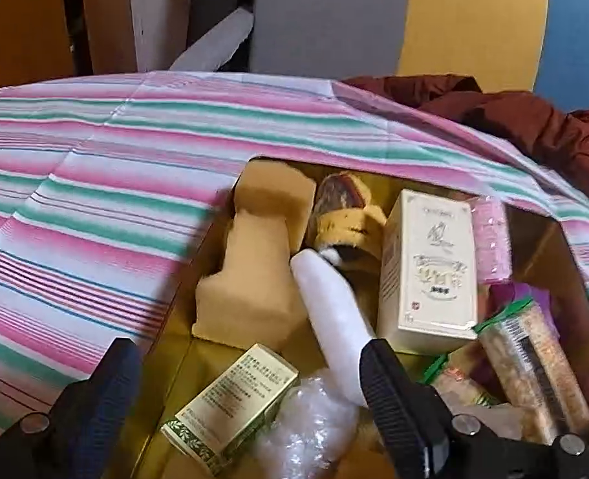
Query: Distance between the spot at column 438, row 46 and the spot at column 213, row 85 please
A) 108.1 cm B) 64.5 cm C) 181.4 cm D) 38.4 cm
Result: B
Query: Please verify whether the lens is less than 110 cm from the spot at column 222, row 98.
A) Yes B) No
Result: A
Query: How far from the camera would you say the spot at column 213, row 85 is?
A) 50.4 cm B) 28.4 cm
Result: A
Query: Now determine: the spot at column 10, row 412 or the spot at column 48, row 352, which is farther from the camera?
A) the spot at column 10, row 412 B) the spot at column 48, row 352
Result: B
